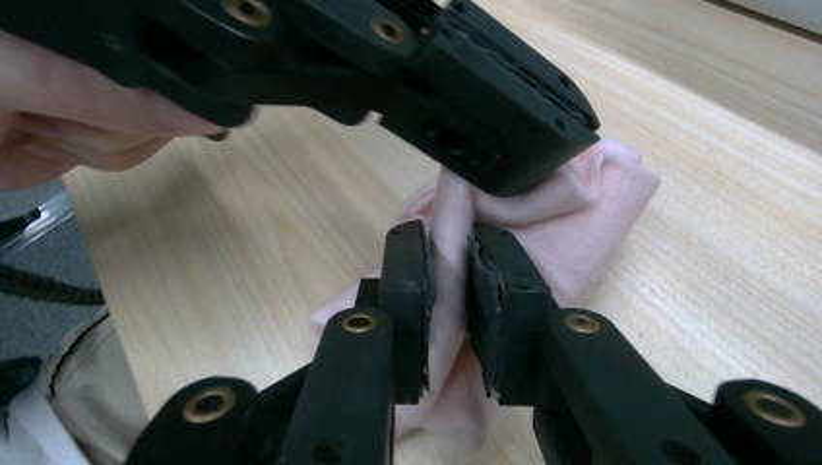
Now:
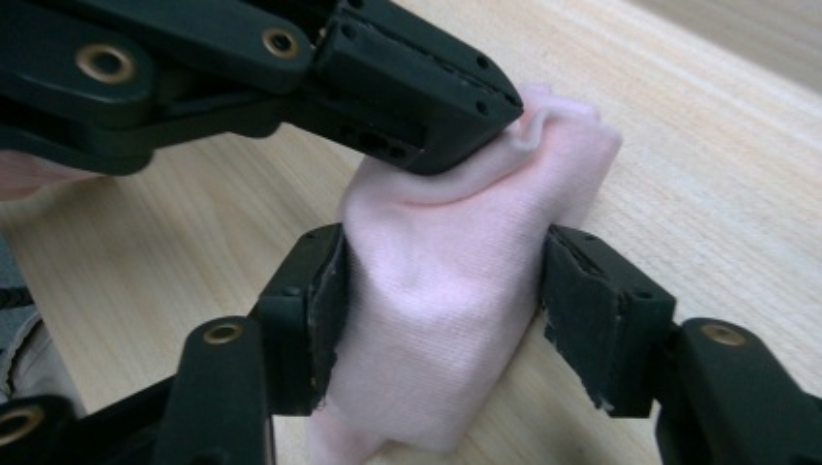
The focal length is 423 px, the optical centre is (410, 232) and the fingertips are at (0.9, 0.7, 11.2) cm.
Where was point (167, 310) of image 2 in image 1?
[225, 316]
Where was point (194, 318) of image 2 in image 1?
[251, 325]
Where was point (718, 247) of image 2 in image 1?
[740, 289]
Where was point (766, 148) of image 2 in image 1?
[783, 203]
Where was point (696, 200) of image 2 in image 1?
[719, 246]
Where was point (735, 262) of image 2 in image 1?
[757, 304]
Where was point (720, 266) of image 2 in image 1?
[742, 306]
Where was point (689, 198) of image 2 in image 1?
[712, 244]
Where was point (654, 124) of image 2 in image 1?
[678, 177]
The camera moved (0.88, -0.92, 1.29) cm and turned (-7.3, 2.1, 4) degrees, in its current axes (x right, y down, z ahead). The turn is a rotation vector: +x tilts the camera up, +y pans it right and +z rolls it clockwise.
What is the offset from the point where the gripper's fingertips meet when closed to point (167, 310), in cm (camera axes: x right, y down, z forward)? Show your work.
Match in image 1: (225, 316)
Lens distortion: small
Without the rotation = (225, 316) rotated by (7.3, -2.1, -4) degrees = (214, 275)
Disparity in x = 214 - 167 = 47 px
Pixels from centre = 214 - 410 = -196 px
Depth = (focal length * move right - pixels from centre * move ahead) / disparity = (423 * 0.88 - (-196) * 1.29) / 47 = (372.24 - (-252.84)) / 47 = 625.08 / 47 = 13.3 cm
Right of the camera = (x - centre x) * depth / focal length = (167 - 410) * 13.3 / 423 = -7.6 cm
Down from the camera = (y - centre y) * depth / focal length = (310 - 232) * 13.3 / 423 = 2.5 cm
Offset = (right, down, depth) - fingertips = (-7.6, 2.5, 13.3) - (0.9, 0.7, 11.2) = (-8.5, 1.8, 2.1) cm
Between the fingers? no
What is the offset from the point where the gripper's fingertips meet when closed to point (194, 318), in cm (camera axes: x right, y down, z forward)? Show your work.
Match in image 1: (251, 325)
Lens distortion: small
Without the rotation = (251, 325) rotated by (7.3, -2.1, -4) degrees = (242, 282)
Disparity in x = 242 - 194 = 48 px
Pixels from centre = 242 - 410 = -168 px
Depth = (focal length * move right - pixels from centre * move ahead) / disparity = (423 * 0.88 - (-168) * 1.29) / 48 = (372.24 - (-216.72)) / 48 = 588.96 / 48 = 12.3 cm
Right of the camera = (x - centre x) * depth / focal length = (194 - 410) * 12.3 / 423 = -6.3 cm
Down from the camera = (y - centre y) * depth / focal length = (318 - 232) * 12.3 / 423 = 2.5 cm
Offset = (right, down, depth) - fingertips = (-6.3, 2.5, 12.3) - (0.9, 0.7, 11.2) = (-7.2, 1.8, 1.1) cm
Between the fingers? no
